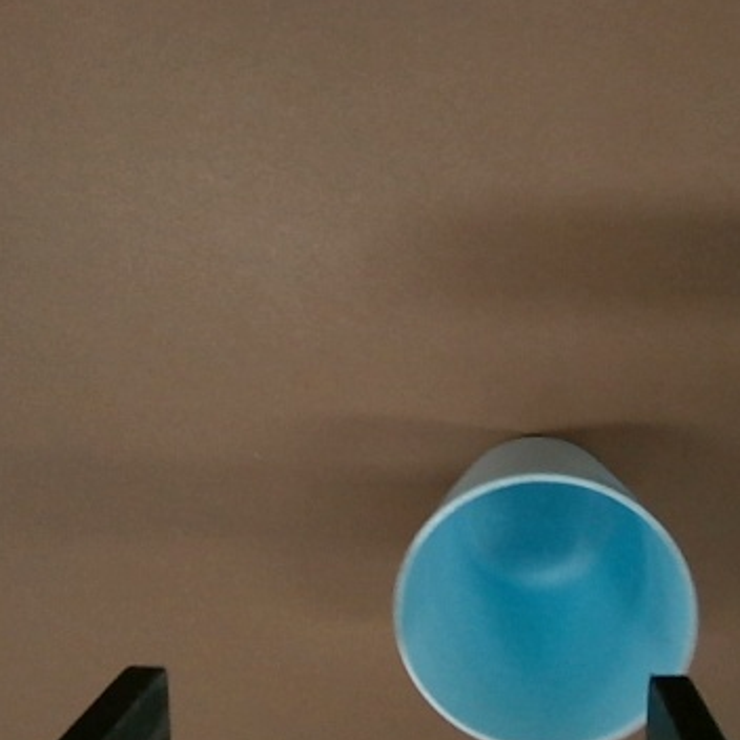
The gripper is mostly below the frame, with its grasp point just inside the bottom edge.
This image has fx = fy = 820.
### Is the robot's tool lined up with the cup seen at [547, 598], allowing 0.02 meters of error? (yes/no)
no

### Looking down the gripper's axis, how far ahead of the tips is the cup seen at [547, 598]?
0.118 meters

